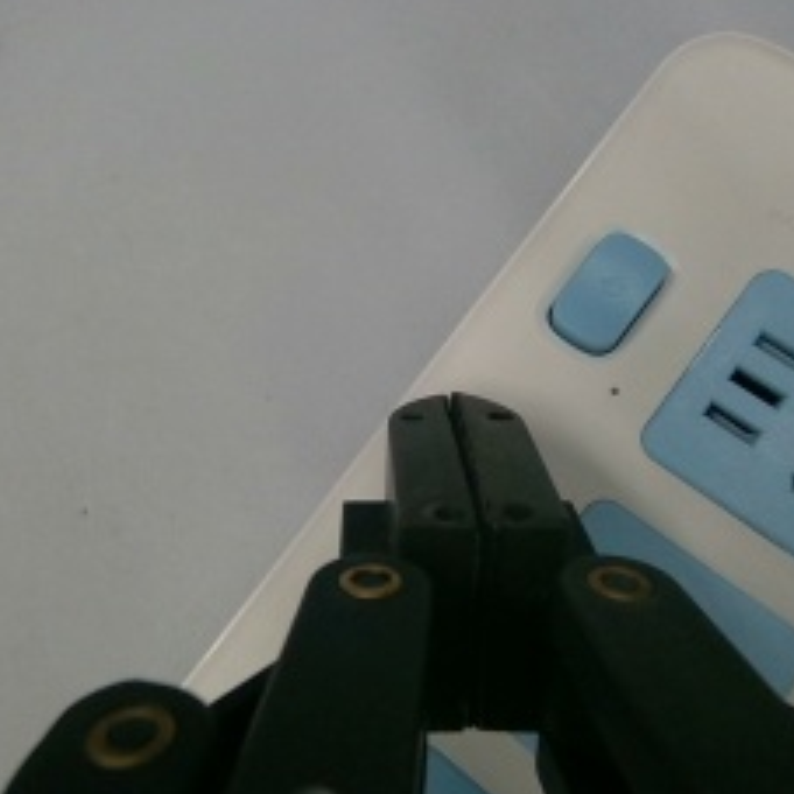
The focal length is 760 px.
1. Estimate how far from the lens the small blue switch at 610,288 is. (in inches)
4 inches
